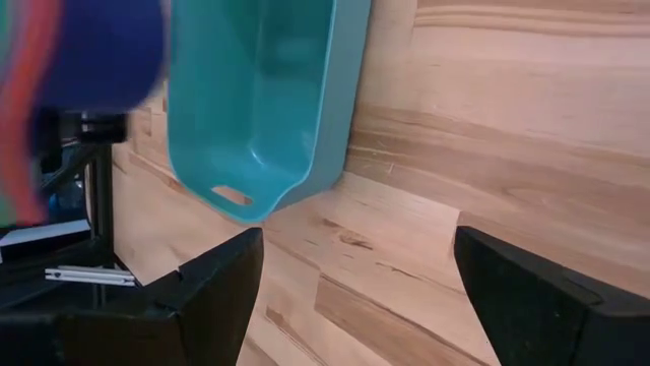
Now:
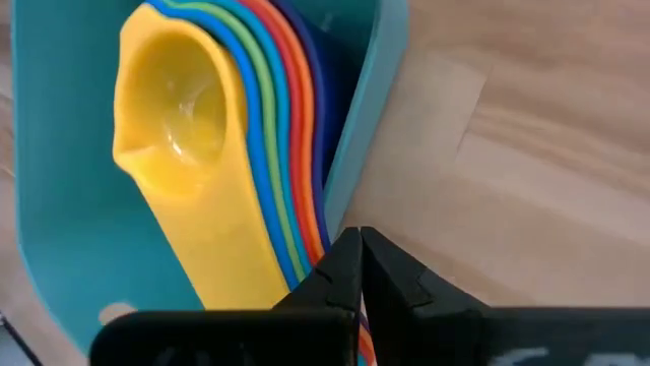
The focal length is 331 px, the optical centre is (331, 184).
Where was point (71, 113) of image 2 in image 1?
[191, 66]
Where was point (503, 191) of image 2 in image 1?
[439, 55]
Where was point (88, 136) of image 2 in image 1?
[199, 82]
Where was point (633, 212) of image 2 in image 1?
[510, 41]
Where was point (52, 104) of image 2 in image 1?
[182, 60]
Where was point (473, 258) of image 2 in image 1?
[429, 106]
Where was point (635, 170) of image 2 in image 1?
[506, 14]
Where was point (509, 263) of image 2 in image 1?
[450, 101]
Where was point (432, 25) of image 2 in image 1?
out of view
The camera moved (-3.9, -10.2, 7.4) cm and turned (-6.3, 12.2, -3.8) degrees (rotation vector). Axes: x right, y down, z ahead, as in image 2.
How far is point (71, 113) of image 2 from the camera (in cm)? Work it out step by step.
In image 1: (191, 66)
Lens distortion: small
Without the rotation = (191, 66) rotated by (6.3, -12.2, 3.8) degrees = (99, -9)
Disparity in y = -9 − 113 = -122 px
Pixels from centre = -9 − 184 = -193 px
Depth = (focal length × move down − pixels from centre × move ahead) ÷ disparity = (331 × (-10.2) − (-193) × 7.4) ÷ (-122) = (-3376.2 − (-1428.2)) ÷ (-122) = -1948 ÷ (-122) = 16.0 cm
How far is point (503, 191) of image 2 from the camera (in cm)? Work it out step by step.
In image 1: (439, 55)
Lens distortion: small
Without the rotation = (439, 55) rotated by (6.3, -12.2, 3.8) degrees = (378, 24)
Disparity in y = 24 − 191 = -167 px
Pixels from centre = 24 − 184 = -160 px
Depth = (focal length × move down − pixels from centre × move ahead) ÷ disparity = (331 × (-10.2) − (-160) × 7.4) ÷ (-167) = (-3376.2 − (-1184)) ÷ (-167) = -2192.2 ÷ (-167) = 13.1 cm
